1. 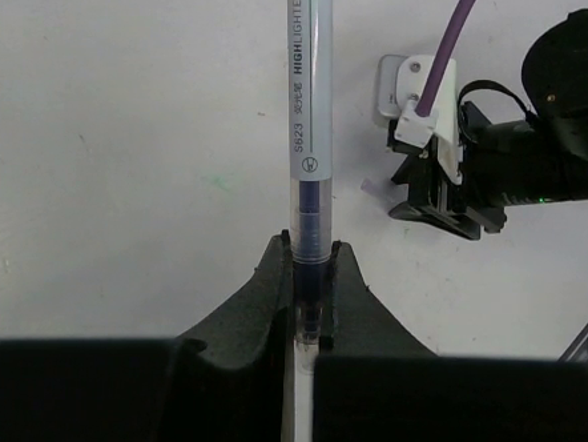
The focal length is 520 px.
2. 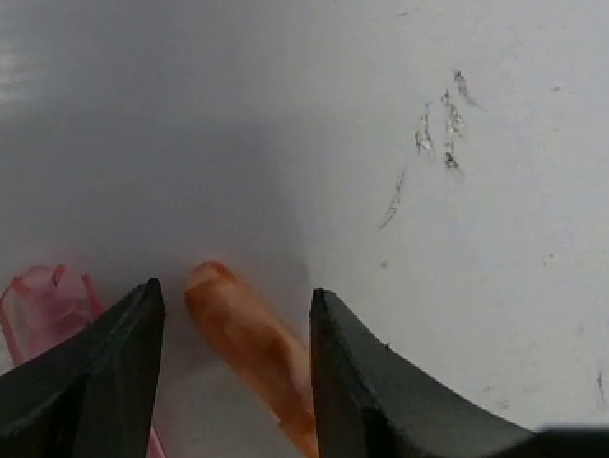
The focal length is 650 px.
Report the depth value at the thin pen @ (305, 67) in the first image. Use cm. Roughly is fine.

around 11 centimeters

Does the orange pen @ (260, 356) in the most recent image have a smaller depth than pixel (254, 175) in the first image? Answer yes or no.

yes

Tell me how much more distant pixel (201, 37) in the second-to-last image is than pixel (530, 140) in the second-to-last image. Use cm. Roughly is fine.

around 7 centimeters

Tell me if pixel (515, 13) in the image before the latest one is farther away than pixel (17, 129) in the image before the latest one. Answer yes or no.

yes

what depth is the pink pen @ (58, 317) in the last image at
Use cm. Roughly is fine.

around 14 centimeters

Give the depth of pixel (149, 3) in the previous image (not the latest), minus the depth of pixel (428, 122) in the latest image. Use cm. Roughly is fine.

20 centimeters

